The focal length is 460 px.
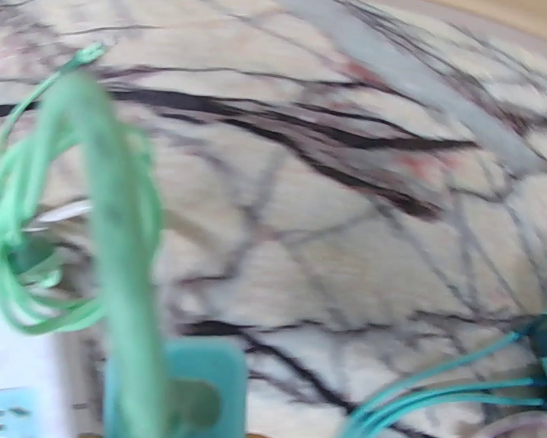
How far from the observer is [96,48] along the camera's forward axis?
0.254 meters

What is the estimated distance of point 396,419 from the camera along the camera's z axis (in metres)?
0.176

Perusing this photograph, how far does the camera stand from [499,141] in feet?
0.707

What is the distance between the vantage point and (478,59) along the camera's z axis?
9.18 inches

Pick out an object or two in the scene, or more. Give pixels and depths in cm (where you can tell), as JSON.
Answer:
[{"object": "teal plug", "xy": [173, 421], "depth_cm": 7.1}, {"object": "green cable", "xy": [108, 222]}]

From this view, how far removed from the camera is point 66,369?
0.531 ft

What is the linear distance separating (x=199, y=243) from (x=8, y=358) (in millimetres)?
99

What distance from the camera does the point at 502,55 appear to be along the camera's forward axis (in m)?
0.234

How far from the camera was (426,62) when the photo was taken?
0.767ft

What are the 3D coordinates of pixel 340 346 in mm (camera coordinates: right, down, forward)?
(30, 53, 188)

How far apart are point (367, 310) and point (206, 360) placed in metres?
0.126

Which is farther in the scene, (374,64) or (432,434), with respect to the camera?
(374,64)

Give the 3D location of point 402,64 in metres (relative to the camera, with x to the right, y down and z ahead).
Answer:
(0.074, -0.082, 0.234)

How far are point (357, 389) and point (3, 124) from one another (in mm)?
243

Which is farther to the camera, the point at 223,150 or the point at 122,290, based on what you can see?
the point at 223,150

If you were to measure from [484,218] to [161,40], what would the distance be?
0.666 ft

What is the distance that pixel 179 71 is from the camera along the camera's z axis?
0.794 feet
